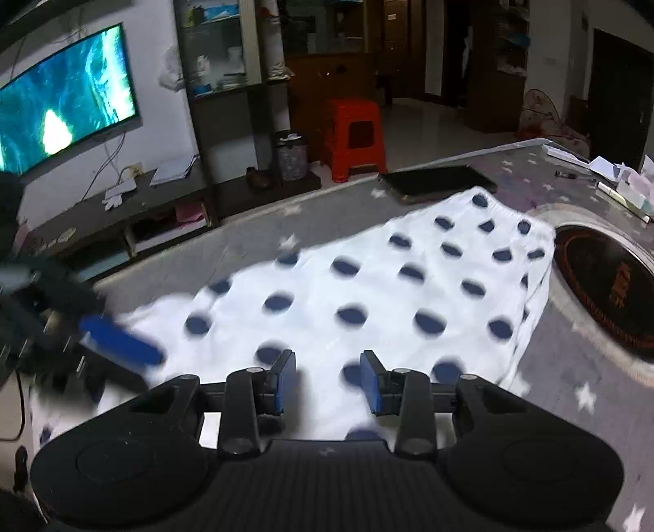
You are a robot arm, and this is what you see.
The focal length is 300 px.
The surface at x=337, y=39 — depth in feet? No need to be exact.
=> Roughly 6 ft
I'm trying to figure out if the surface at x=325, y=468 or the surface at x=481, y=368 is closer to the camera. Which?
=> The surface at x=325, y=468
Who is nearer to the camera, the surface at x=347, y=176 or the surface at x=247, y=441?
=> The surface at x=247, y=441
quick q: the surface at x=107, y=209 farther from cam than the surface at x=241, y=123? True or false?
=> False
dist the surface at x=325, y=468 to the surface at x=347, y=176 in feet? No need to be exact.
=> Roughly 6 ft
